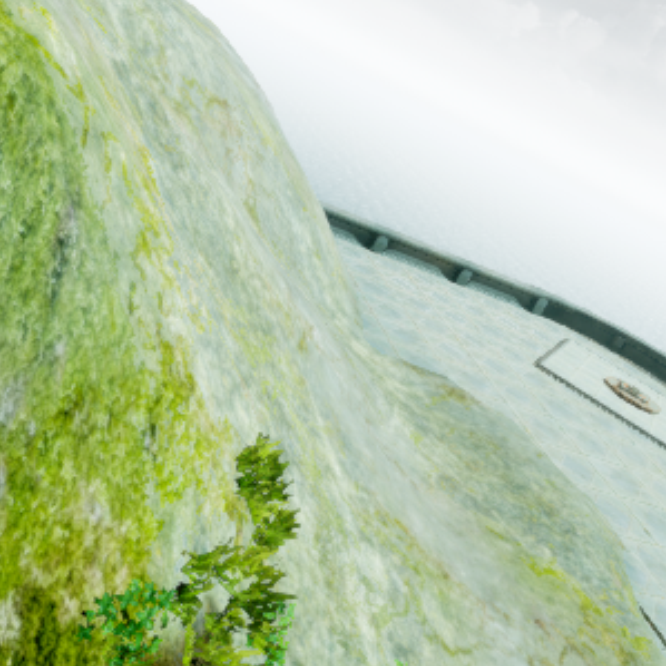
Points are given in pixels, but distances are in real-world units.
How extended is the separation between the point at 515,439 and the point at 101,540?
11459 mm

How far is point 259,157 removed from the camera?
15.7 meters

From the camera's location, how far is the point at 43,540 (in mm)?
4632

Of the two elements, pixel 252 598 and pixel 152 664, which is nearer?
pixel 152 664

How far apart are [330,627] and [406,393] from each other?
26.3ft

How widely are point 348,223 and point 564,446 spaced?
11135 mm

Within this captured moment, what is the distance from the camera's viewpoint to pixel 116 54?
24.6 feet

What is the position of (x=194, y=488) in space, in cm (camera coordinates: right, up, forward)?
(-108, -120, 575)

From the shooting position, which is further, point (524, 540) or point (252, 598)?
point (524, 540)

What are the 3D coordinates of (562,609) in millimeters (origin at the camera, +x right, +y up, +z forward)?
(3199, -3791, 10191)

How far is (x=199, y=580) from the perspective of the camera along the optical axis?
5432mm

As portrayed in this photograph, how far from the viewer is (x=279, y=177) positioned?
16.6 m

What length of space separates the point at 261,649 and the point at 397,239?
20599mm

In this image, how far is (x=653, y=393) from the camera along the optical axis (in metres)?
25.3

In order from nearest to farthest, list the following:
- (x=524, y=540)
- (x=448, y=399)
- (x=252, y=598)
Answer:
(x=252, y=598) < (x=524, y=540) < (x=448, y=399)

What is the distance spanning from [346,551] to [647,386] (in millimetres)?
20992

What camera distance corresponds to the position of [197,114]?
1349 centimetres

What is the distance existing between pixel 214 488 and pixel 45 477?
63.4 inches

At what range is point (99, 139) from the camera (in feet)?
17.1

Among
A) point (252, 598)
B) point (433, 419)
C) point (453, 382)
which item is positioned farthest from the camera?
point (453, 382)

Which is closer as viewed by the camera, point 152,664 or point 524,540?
point 152,664

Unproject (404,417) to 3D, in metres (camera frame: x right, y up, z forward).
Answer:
(1.30, -1.48, 12.99)

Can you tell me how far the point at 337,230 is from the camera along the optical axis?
24.9 meters
